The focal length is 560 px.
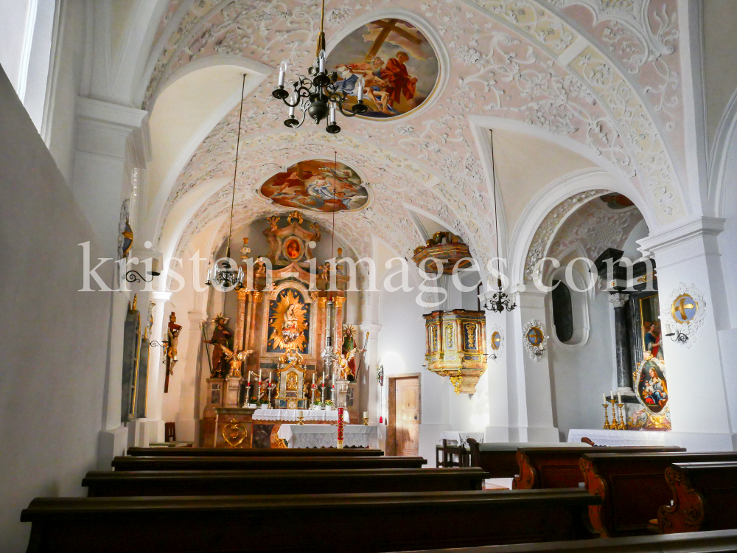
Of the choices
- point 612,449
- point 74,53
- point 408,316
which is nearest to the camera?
point 74,53

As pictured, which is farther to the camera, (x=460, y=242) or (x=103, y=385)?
(x=460, y=242)

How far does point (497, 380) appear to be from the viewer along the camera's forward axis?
1130cm

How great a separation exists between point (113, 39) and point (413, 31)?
4500mm

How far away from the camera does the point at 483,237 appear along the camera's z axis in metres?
11.5

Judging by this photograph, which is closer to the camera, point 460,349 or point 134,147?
point 134,147

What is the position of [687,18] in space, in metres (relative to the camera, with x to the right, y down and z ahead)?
(3.80, -3.07, 6.71)

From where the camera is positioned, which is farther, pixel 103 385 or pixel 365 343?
pixel 365 343

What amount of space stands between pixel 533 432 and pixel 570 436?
2.19 feet

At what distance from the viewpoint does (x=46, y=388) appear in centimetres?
296

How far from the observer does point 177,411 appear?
49.2 feet

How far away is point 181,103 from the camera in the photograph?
28.6 feet

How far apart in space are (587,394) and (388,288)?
6503 mm

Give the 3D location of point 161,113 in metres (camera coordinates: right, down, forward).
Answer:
(-3.19, -2.50, 8.64)

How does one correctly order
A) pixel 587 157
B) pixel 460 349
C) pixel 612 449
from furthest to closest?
pixel 460 349 > pixel 587 157 > pixel 612 449

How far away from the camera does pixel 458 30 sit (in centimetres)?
805

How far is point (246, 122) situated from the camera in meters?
10.2

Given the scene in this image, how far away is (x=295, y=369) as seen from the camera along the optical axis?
16.2 meters

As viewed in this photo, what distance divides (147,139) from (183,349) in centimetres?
1069

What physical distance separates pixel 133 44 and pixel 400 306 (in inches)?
454

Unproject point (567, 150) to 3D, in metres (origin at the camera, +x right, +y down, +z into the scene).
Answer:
(3.31, -2.09, 9.36)

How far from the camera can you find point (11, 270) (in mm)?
2348

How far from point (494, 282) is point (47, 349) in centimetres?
942
